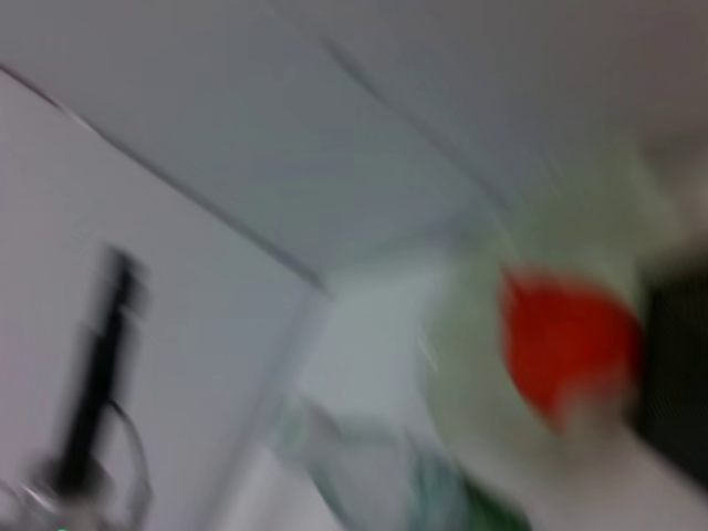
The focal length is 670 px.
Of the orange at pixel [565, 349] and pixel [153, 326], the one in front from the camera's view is the orange at pixel [565, 349].
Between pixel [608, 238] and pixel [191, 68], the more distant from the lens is pixel [191, 68].
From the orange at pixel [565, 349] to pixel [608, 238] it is 5.6 inches.
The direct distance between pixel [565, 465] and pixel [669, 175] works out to 8.5 inches.
